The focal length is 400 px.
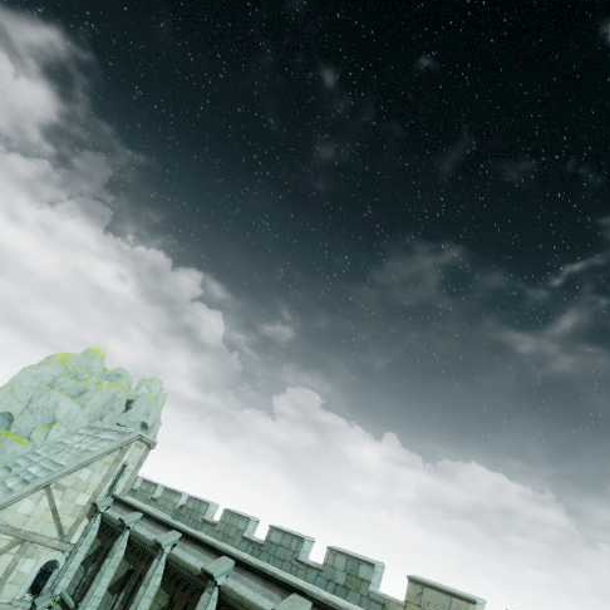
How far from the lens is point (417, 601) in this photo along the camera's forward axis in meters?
11.7

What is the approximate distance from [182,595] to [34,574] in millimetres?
10126

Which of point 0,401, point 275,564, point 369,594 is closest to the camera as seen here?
point 369,594

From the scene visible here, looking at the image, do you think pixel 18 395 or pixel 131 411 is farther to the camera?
pixel 131 411

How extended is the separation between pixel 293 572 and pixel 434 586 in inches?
238

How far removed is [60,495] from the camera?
1984 centimetres

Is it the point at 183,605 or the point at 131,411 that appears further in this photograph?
the point at 131,411

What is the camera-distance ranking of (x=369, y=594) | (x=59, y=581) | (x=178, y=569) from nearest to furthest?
1. (x=369, y=594)
2. (x=178, y=569)
3. (x=59, y=581)

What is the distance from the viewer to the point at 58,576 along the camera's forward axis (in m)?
18.9

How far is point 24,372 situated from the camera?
3671 cm

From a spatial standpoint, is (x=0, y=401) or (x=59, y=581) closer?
(x=59, y=581)

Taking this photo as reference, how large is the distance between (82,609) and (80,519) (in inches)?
195

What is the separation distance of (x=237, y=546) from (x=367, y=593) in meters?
7.40

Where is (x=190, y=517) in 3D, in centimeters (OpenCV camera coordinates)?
(-626, 1172, 2156)

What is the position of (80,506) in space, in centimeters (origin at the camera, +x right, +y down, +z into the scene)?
(-1138, 1032, 2031)

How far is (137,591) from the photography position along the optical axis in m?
14.5

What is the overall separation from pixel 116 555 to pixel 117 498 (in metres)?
3.77

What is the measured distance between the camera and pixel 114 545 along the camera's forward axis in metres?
17.4

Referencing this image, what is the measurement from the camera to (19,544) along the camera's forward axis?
18.4m

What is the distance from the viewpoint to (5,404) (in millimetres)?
34154

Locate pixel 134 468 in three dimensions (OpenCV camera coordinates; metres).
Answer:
(-9.47, 9.22, 22.31)

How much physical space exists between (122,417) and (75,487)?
114ft

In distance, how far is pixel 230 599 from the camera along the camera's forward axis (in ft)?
38.6
